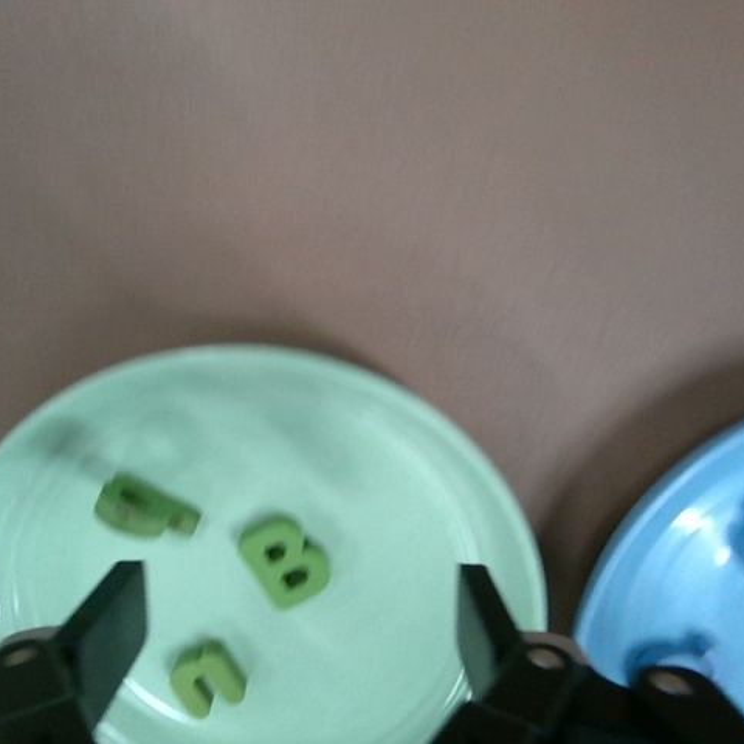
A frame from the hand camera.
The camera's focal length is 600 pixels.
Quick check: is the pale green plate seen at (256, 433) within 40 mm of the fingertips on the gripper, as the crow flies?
no
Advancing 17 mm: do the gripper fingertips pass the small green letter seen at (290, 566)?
no
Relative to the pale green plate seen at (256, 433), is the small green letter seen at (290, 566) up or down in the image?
down
